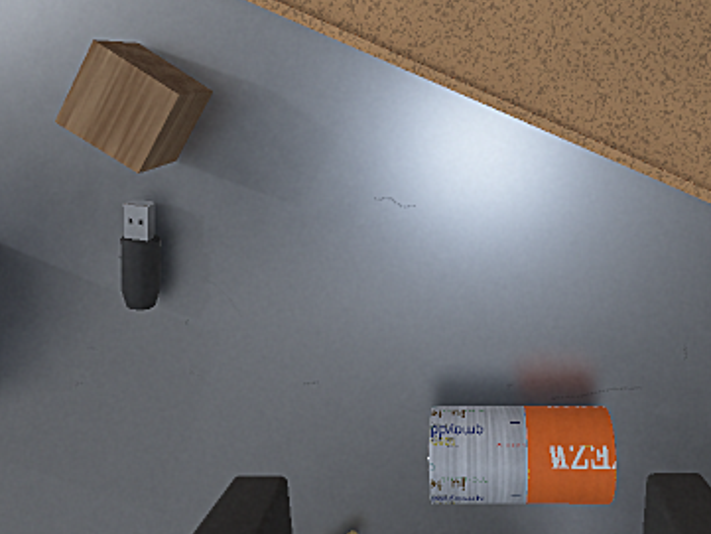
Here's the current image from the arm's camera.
How far is the plug at x=140, y=257 from me, looking through this camera (centimetres)? ~23.6 centimeters
How far is the spot at pixel x=536, y=107 from me, looking through this camera (centimetres)? ~20.9 centimeters
How far is the spot at pixel x=65, y=24 from me, looking through this camera (centimetres)? ~23.0 centimeters
How far is the cube at x=132, y=105 from me, looking through this camera (centimetres)? ~20.6 centimeters
How far is the battery at x=522, y=456 from me, looking through this camera (centimetres)? ~21.4 centimeters
How far is the spot at pixel x=357, y=219 from me, looking through this camera (centimetres)? ~23.2 centimeters
How far is the spot at pixel x=485, y=379 from me, looking through this camera (centimetres)? ~24.2 centimeters
How much distance separates the camera from the spot at pixel x=532, y=347 (centimetres)? ~23.5 centimeters
